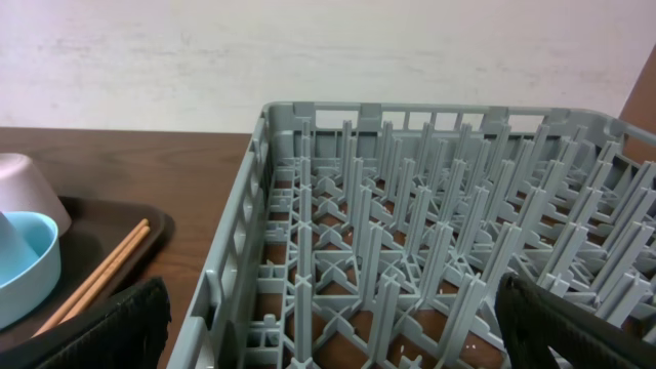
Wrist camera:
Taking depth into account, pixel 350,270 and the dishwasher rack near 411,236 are 7 centimetres apart.
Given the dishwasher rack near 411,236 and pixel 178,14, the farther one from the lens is pixel 178,14.
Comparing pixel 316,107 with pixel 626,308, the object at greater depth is pixel 316,107.
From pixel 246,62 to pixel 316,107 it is 17 centimetres.
